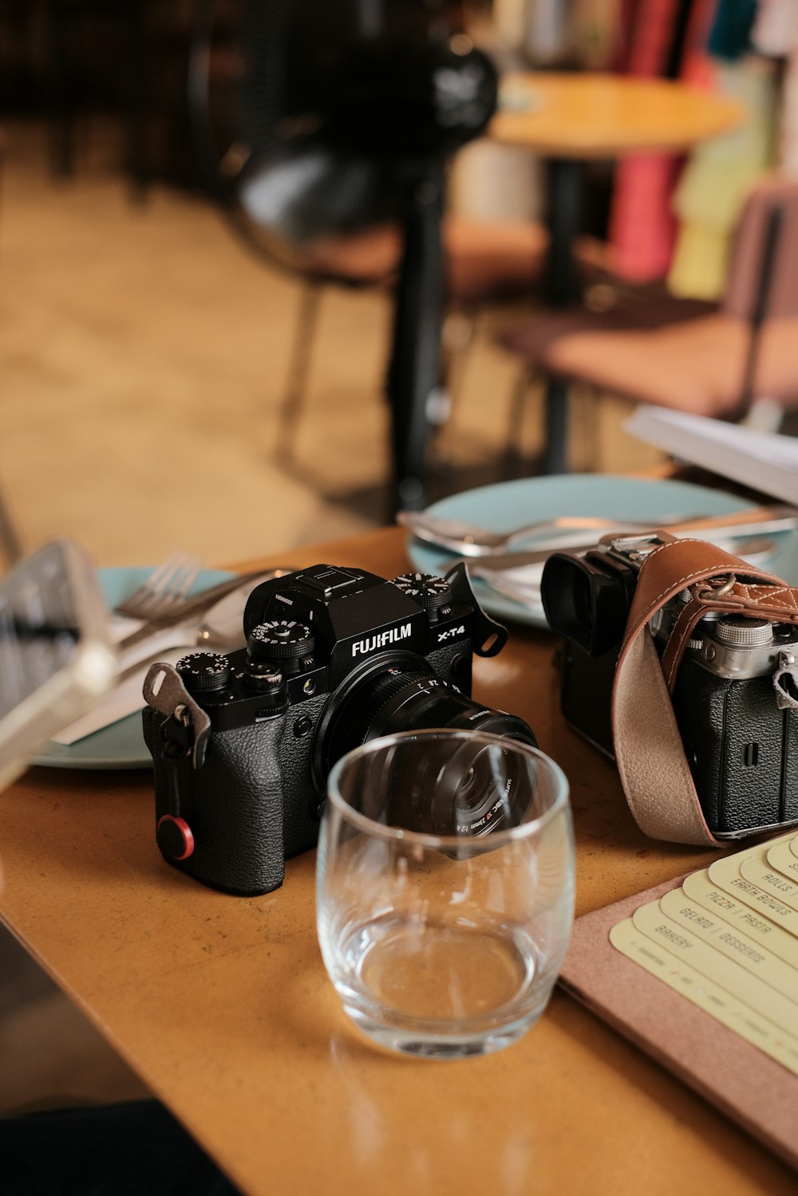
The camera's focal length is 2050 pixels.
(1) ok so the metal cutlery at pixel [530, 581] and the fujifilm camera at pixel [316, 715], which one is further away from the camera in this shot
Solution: The metal cutlery
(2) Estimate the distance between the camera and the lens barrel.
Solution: ~24.2in
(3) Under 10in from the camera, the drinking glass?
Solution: No
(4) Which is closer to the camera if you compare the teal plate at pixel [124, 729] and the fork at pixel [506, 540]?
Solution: The teal plate
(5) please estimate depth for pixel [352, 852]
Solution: ~23.1in
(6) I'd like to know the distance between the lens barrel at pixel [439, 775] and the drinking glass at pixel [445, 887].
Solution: ~1.4in
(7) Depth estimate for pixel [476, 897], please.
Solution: ~24.1in
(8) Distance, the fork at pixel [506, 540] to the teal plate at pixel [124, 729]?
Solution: ~8.3in
